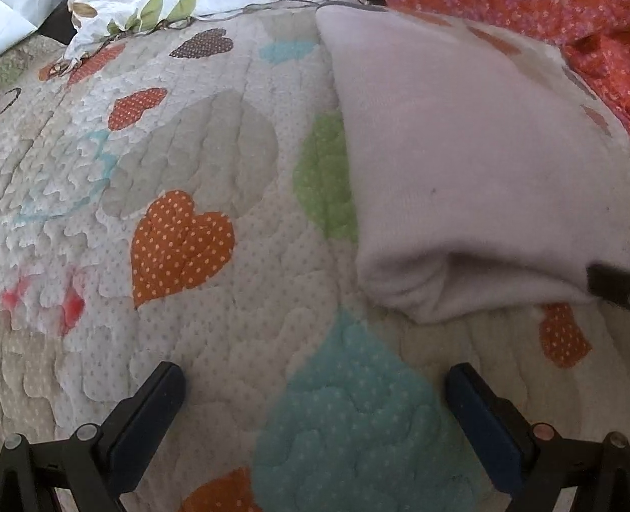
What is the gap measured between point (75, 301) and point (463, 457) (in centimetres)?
18.3

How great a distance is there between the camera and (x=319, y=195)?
0.495 feet

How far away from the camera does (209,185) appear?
0.156 meters

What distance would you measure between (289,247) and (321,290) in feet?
0.082

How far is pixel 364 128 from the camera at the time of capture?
0.124 metres

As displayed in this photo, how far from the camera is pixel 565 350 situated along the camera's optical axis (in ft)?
0.355

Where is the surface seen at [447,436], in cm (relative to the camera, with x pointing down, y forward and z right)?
(6.6, 9.3, 4.9)

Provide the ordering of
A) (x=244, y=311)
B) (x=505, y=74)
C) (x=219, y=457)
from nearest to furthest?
(x=219, y=457) < (x=244, y=311) < (x=505, y=74)

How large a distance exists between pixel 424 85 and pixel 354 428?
159mm

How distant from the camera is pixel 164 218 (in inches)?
5.66

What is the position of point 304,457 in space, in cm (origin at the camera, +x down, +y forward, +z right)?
(6.9, 9.0, -0.4)

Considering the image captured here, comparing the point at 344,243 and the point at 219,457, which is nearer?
the point at 219,457

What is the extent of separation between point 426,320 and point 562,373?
0.078 meters

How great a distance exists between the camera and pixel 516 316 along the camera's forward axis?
116mm

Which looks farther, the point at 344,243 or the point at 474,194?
the point at 344,243

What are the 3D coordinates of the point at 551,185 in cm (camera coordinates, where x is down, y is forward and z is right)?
(-3.6, 11.6, 11.5)

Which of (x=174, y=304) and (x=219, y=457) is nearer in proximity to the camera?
(x=219, y=457)

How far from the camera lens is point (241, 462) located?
0.088 m

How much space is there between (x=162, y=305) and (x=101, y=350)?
0.036 meters

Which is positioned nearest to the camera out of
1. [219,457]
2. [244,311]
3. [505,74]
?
[219,457]

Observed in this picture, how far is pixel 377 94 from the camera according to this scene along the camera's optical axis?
0.130 meters

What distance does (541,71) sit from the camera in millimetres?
288

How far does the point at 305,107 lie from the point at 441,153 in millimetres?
118
